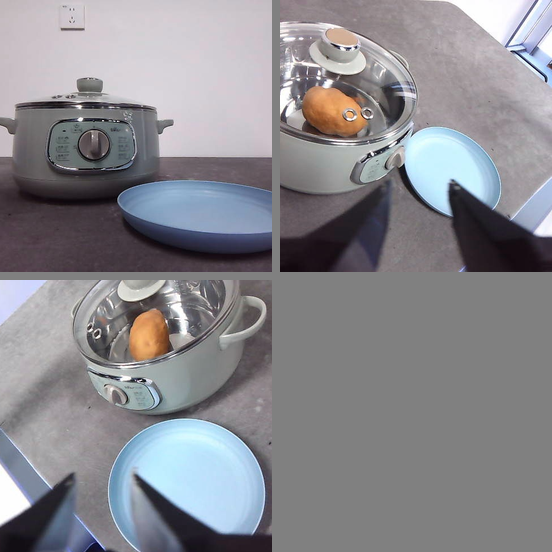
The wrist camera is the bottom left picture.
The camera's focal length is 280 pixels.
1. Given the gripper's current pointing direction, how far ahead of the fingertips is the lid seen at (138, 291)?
300 millimeters
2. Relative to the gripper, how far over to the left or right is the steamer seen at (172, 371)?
right: 89 millimeters
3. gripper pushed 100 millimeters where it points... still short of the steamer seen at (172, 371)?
yes
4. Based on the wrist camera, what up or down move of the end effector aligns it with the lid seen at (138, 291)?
up: 107 millimeters
